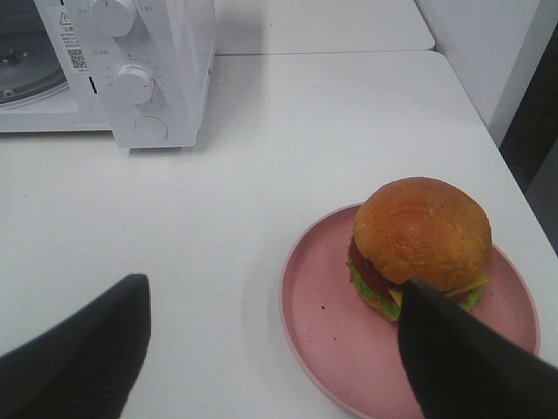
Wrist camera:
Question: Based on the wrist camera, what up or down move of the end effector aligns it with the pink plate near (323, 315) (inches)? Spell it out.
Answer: six inches down

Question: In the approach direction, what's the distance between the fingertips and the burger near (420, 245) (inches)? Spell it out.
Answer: seven inches

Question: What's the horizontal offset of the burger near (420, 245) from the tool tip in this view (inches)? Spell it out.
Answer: four inches to the right

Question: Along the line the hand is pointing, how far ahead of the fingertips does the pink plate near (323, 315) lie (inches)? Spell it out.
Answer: eight inches

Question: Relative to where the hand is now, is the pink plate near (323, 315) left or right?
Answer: right

